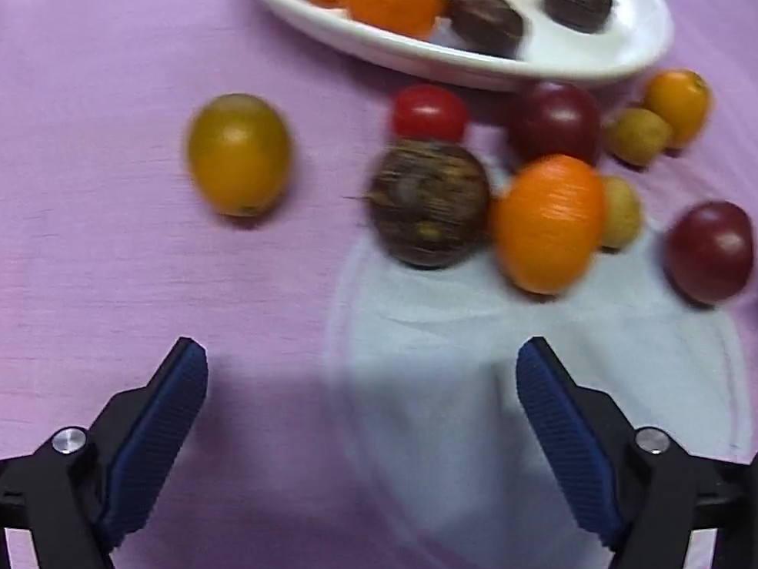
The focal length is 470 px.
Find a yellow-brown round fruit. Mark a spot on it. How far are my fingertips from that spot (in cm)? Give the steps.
Where the fingertips would meet: at (360, 346), depth ≈ 13.1 cm
Yellow-brown round fruit: at (237, 138), depth ≈ 13.9 cm
Forward = object depth − fingertip depth = 13.9 − 13.1 = 0.8 cm
Right of the fingertips ≈ -3.7 cm
Down from the fingertips ≈ -6.1 cm
Straight-line distance = √(forward² + right² + down²) = √(0.8² + (-3.7)² + (-6.1)²) = 7.2 cm
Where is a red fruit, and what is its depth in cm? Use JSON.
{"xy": [707, 246], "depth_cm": 13.4}
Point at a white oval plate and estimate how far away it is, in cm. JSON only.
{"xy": [635, 37], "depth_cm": 21.9}
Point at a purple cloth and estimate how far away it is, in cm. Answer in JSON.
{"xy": [11, 235], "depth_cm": 14.8}
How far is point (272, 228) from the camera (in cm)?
15.9
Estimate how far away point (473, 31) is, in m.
0.185
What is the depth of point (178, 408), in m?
0.089
